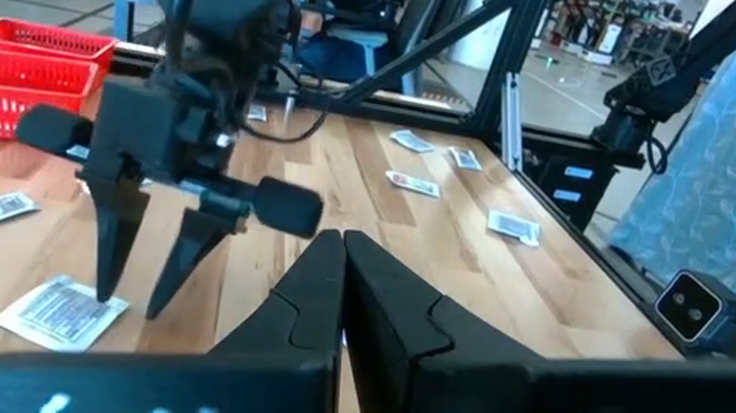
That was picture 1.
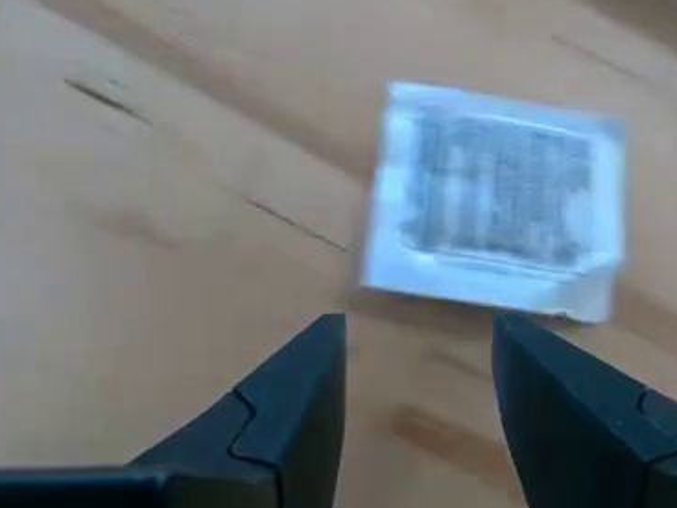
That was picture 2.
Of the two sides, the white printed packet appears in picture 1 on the left.
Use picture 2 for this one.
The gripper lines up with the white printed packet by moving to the right.
